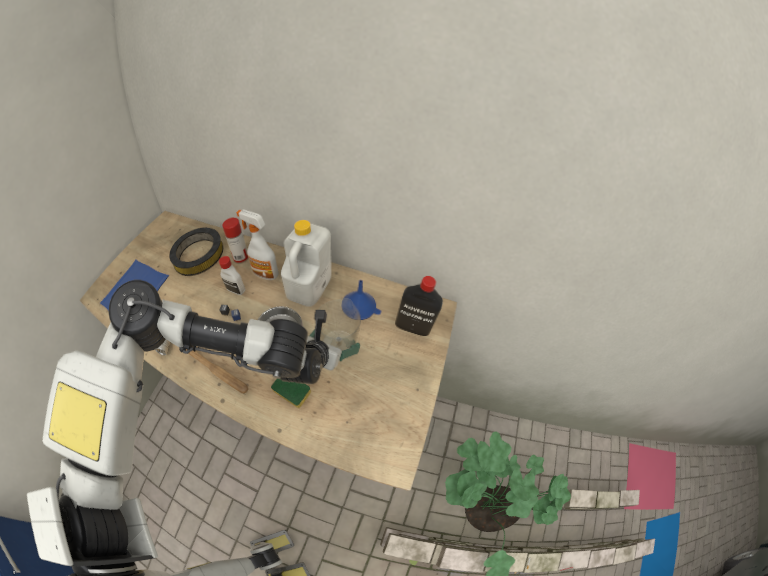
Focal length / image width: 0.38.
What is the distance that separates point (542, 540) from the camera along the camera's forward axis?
3.553ft

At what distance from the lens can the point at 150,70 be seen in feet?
1.955

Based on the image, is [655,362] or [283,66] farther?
[655,362]

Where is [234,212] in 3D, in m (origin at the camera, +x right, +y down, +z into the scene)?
(-0.604, -0.305, 1.035)

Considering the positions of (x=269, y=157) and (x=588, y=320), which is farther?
(x=588, y=320)

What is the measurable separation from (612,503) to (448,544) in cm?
108.5

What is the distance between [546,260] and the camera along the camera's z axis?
0.766m

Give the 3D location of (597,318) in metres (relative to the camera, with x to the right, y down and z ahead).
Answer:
(0.772, 0.110, 0.844)

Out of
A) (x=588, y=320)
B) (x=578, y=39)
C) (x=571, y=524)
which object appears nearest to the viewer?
(x=578, y=39)

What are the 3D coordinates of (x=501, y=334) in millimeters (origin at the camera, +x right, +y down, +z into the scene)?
(467, 185, 1075)

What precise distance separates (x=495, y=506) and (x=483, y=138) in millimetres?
1723

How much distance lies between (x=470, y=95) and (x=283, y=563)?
79.82 inches

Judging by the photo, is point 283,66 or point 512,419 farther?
point 512,419

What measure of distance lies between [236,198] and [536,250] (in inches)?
41.65

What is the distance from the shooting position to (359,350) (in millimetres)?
852

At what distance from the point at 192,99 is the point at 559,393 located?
2.077m

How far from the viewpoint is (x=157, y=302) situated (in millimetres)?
371

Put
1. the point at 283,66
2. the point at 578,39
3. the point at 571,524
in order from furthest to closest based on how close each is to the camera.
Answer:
the point at 571,524
the point at 283,66
the point at 578,39

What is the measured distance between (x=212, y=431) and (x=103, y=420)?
4.669 feet

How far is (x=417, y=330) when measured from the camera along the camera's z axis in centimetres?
88.6

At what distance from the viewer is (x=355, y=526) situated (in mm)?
1145

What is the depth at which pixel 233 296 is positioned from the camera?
2.997ft

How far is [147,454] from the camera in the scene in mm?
1135
